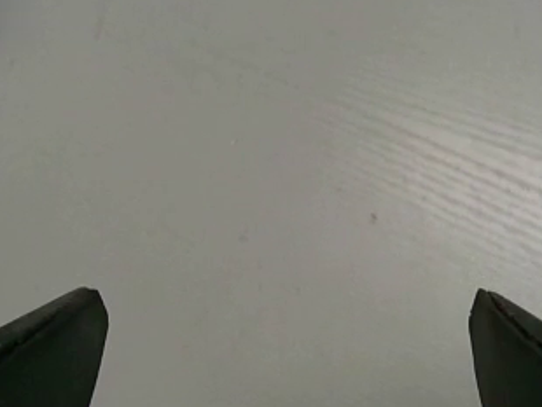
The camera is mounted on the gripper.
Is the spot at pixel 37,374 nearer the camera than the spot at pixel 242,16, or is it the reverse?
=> spot at pixel 37,374
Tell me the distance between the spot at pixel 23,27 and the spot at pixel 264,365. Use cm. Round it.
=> 27
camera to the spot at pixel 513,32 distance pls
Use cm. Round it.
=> 33
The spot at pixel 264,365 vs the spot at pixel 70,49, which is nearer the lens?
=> spot at pixel 264,365
